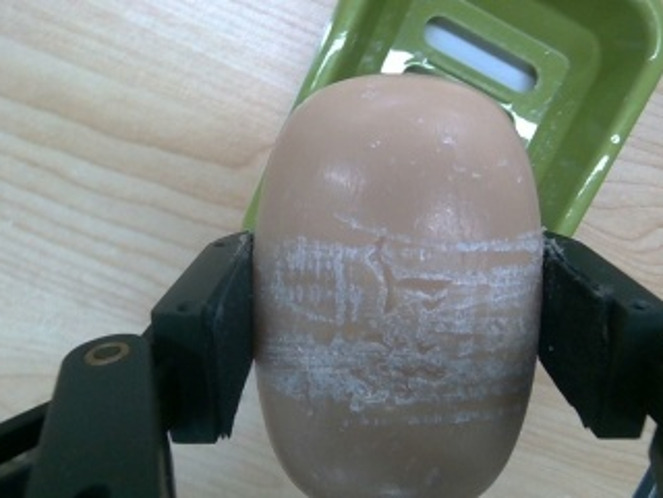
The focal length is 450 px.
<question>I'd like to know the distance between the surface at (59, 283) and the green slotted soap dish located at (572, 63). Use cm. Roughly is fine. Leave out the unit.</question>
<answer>20</answer>
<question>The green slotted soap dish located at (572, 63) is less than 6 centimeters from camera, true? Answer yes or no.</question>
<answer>No</answer>
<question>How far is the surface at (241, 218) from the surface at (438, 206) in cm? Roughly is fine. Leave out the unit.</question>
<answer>10</answer>
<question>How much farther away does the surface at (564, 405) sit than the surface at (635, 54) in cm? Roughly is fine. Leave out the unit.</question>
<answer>6</answer>
